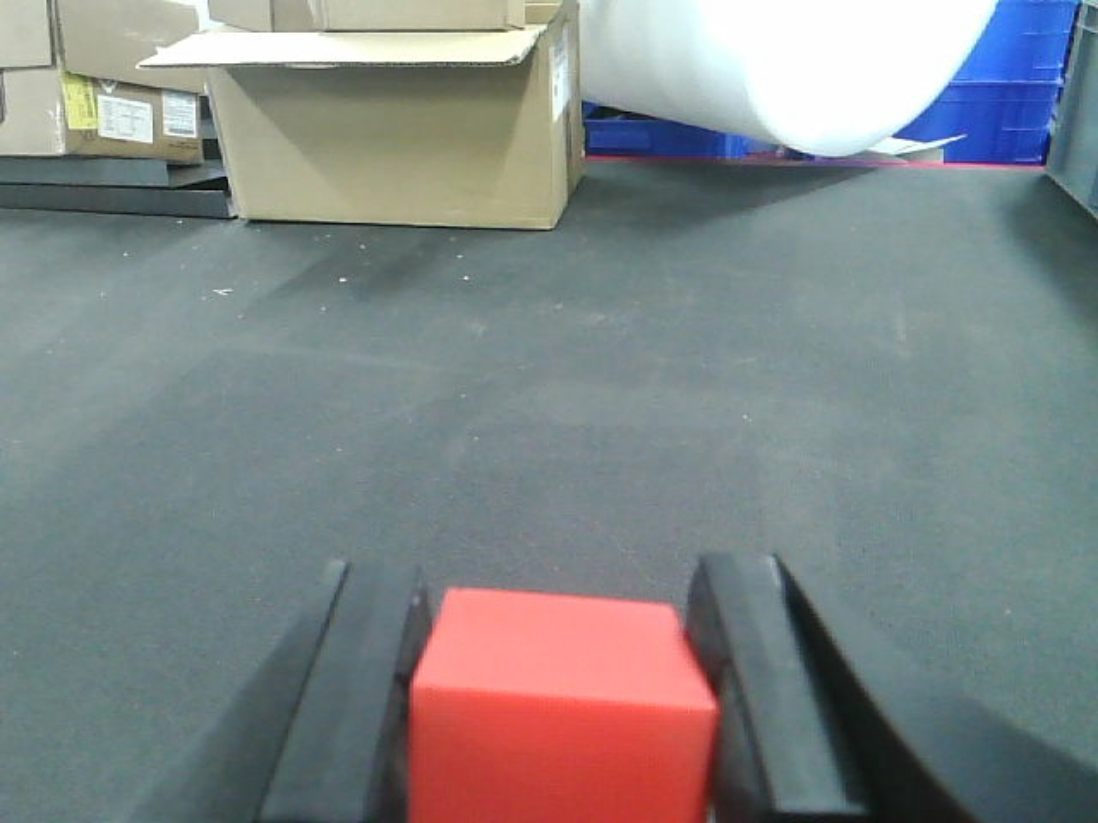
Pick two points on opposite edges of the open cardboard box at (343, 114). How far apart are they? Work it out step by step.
Actual span: about 47.2 cm
Edges: (213, 114), (580, 114)
Span in pixels = 580 - 213 = 367 px
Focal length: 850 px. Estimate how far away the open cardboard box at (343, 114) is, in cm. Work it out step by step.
Depth = focal length * actual span / span in pixels = 850 * 47.2 / 367 = 109.3 cm
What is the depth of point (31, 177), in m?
1.258
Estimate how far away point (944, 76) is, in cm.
118.2
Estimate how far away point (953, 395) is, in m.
0.677
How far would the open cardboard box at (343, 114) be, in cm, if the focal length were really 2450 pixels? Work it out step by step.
Depth = focal length * actual span / span in pixels = 2450 * 47.2 / 367 = 315.1 cm
